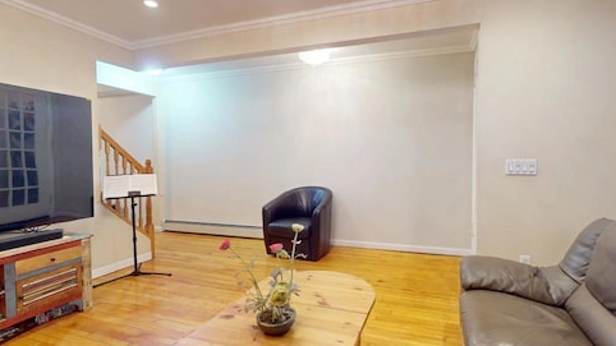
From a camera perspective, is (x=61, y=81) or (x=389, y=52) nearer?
(x=61, y=81)

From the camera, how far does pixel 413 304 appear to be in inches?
105

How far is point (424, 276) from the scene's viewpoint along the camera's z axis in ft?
10.7

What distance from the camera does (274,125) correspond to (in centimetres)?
493

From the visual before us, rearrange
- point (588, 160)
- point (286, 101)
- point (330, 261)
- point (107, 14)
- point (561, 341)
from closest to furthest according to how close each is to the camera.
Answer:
point (561, 341) → point (588, 160) → point (107, 14) → point (330, 261) → point (286, 101)

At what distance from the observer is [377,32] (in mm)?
2779

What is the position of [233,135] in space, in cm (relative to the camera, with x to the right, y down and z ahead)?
(-115, -59, 524)

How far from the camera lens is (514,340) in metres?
1.32

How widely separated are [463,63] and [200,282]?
12.8ft

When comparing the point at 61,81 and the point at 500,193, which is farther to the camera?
the point at 61,81

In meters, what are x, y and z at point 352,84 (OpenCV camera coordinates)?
(0.63, -1.22, 4.37)

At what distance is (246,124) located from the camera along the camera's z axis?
513 centimetres

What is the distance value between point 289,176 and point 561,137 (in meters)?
3.44

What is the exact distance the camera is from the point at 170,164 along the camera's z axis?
18.9 ft

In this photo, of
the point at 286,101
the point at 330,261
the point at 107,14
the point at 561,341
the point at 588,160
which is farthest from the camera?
the point at 286,101

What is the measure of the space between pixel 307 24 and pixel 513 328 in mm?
2853

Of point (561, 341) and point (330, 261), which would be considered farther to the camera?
point (330, 261)

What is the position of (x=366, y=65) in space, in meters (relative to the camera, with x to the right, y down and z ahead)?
(0.81, -1.46, 4.27)

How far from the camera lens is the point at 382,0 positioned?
8.80ft

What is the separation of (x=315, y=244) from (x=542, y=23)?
305cm

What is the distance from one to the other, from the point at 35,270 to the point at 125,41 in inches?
98.6

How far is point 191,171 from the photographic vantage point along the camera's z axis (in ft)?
18.4

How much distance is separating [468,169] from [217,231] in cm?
387
